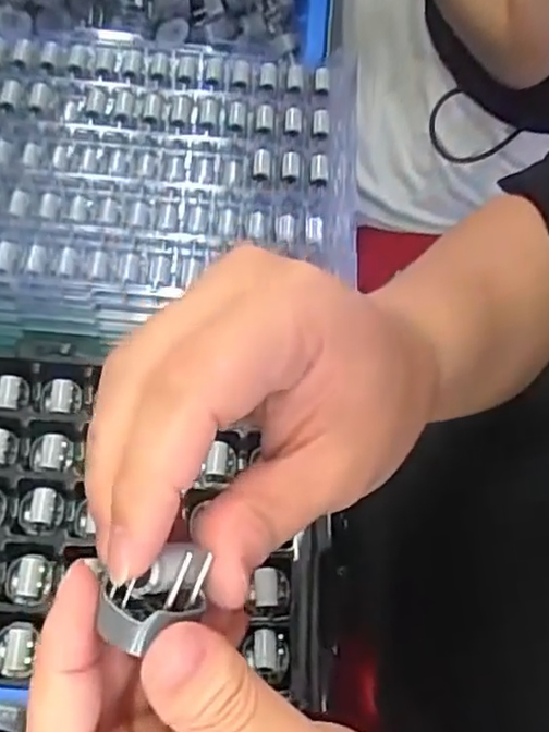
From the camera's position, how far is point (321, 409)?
206 mm

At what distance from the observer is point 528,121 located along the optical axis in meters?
0.769

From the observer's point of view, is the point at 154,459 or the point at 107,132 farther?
the point at 107,132

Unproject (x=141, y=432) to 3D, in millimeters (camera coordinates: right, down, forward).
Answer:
(-33, 17, 176)

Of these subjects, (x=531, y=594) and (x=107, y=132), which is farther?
(x=107, y=132)

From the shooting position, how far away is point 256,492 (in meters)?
0.198

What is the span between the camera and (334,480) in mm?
208

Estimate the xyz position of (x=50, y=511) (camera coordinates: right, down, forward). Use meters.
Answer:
(-0.128, 0.083, 0.401)

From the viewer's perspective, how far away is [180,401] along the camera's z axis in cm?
17.2

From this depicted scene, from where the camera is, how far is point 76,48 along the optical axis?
0.539 metres

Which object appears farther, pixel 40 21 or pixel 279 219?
pixel 40 21

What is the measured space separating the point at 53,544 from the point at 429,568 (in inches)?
8.13

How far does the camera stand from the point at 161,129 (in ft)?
1.683

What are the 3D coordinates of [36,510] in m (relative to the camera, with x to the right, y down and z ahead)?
(-0.139, 0.085, 0.411)

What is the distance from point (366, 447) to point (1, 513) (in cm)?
27.7

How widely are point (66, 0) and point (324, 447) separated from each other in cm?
50.7

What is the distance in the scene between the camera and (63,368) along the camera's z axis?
1.482ft

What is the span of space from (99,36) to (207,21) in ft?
0.297

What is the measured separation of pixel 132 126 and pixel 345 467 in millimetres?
388

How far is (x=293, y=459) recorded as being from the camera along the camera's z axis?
20.5 centimetres

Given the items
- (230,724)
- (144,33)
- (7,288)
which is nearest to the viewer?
(230,724)

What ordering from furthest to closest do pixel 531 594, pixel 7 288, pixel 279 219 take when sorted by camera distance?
1. pixel 279 219
2. pixel 7 288
3. pixel 531 594

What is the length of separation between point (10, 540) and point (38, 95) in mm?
311
